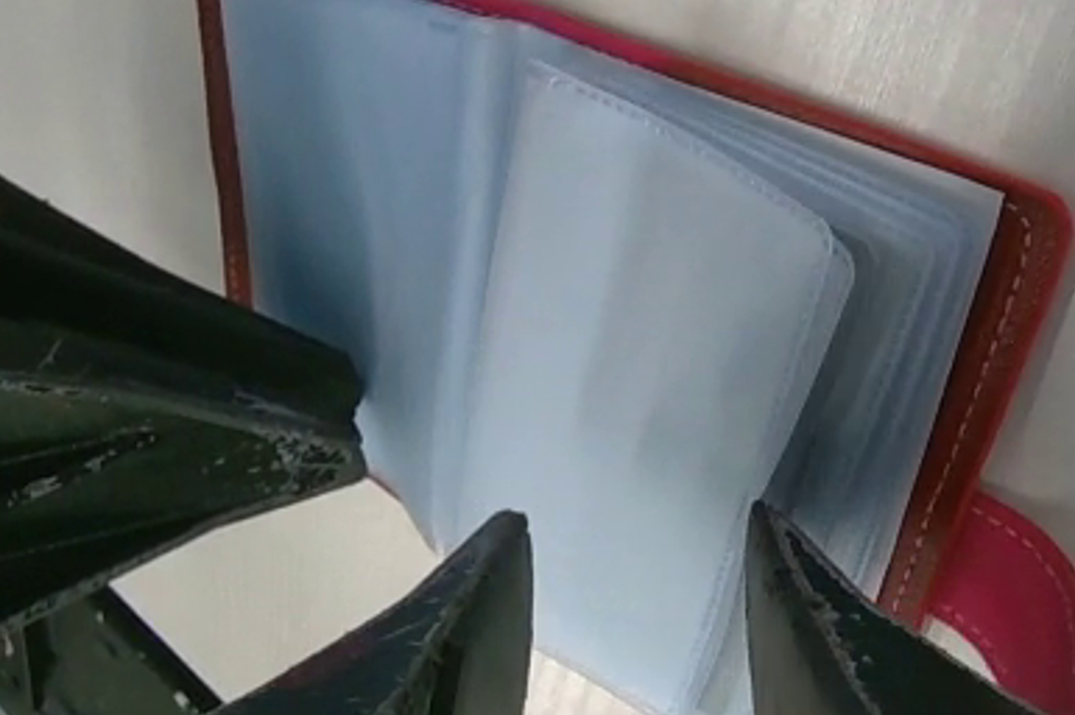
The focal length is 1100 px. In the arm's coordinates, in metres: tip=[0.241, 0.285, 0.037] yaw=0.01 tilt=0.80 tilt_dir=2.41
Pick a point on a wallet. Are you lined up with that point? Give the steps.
Wallet: pixel (646, 291)
Spot straight below the gripper: (713, 485)
Error right in the picture ≈ -0.012 m
Error up in the picture ≈ 0.028 m
Picture right, in the arm's axes = (cos(yaw), sin(yaw)) = (cos(0.01), sin(0.01)) = (1.000, 0.010)
Picture up, in the arm's axes = (-sin(yaw), cos(yaw)) = (-0.010, 1.000)
Move = error right × picture right + error up × picture up = -0.012 × (1.000, 0.010) + 0.028 × (-0.010, 1.000) = (-0.012, 0.028) m
Goal = tip + move = (0.241, 0.285) + (-0.012, 0.028) = (0.229, 0.313) m
Length of the move = √((-0.012)² + 0.028²) = 0.030 m
Lined up (within 0.02 m)? 0.030 ≥ 0.02, so no
